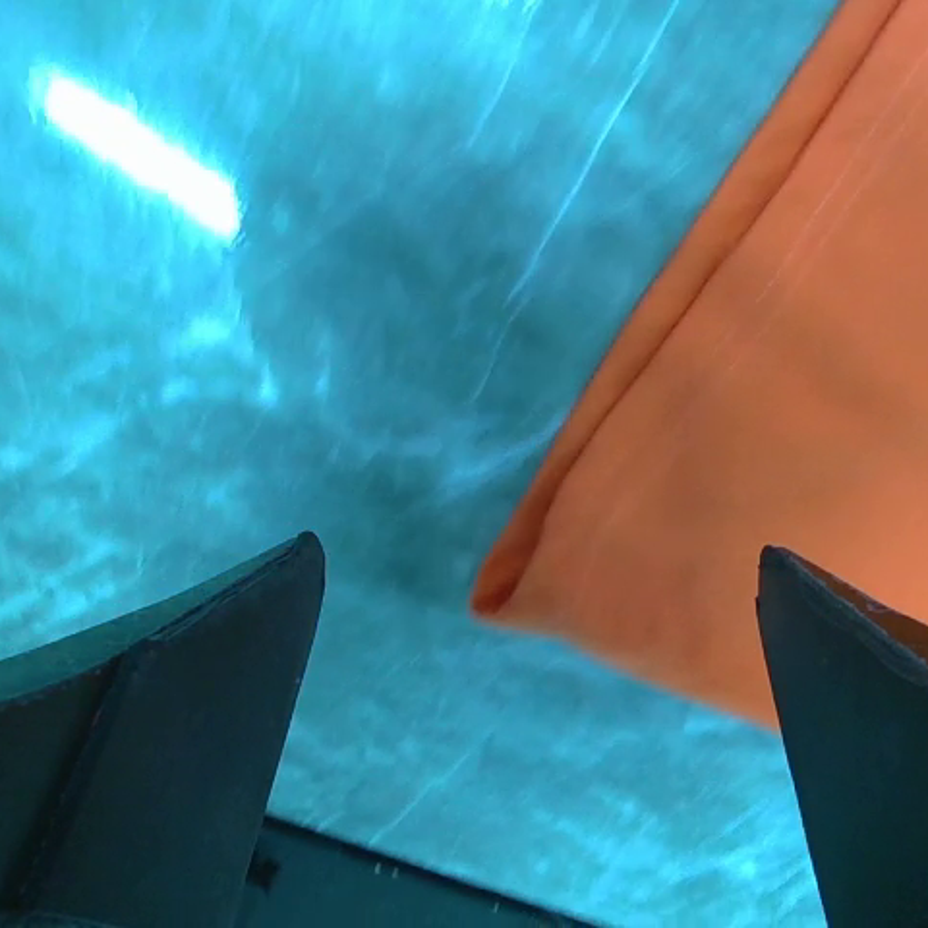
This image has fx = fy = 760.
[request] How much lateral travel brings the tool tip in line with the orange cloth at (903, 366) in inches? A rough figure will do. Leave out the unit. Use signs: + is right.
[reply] 4
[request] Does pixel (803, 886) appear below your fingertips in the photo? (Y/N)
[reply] Y
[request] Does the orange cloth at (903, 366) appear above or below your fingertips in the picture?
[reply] above
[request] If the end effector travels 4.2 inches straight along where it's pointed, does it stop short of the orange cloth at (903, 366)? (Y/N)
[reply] N
